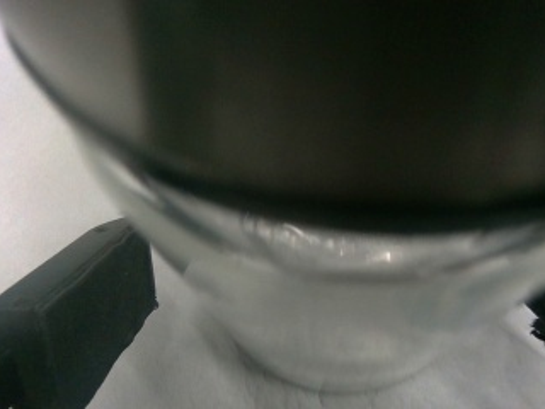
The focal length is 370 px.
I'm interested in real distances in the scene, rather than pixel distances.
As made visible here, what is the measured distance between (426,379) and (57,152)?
14.9 cm

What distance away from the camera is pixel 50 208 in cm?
13.4

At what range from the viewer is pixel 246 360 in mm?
100

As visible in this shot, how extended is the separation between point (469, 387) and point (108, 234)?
9.3cm

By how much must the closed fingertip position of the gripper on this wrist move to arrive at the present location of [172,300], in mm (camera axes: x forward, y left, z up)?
(0, 47, -22)

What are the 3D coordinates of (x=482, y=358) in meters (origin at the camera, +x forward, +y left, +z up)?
(0.092, -0.055, -0.040)

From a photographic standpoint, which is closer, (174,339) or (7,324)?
(7,324)

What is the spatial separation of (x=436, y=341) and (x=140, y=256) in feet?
0.257

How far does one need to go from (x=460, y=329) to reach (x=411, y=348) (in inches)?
0.70

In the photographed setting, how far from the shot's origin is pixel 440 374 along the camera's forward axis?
0.302ft

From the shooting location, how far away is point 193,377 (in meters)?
0.099

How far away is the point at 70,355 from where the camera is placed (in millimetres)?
62

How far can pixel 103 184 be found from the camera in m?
0.138

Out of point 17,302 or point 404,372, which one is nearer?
point 17,302

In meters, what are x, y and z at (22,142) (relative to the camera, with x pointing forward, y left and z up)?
(0.153, 0.098, 0.025)

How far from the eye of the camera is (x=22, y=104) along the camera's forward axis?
0.542 ft

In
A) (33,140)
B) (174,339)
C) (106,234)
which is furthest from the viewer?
(33,140)

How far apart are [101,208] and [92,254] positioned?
0.222 feet

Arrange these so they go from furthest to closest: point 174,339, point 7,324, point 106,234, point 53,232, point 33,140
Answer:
1. point 33,140
2. point 53,232
3. point 174,339
4. point 106,234
5. point 7,324

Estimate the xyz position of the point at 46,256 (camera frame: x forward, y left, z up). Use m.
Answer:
(0.124, 0.072, -0.017)

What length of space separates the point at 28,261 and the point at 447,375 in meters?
0.129

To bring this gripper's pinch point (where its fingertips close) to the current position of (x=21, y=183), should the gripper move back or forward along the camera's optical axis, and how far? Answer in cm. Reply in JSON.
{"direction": "forward", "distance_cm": 3.0}

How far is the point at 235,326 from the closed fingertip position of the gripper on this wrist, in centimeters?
4.0

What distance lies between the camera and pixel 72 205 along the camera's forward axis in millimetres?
134

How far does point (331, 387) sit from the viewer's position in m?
0.080

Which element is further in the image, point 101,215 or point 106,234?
point 101,215

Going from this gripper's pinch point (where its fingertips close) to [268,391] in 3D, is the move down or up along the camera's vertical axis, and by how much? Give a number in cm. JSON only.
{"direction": "down", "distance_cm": 4.2}
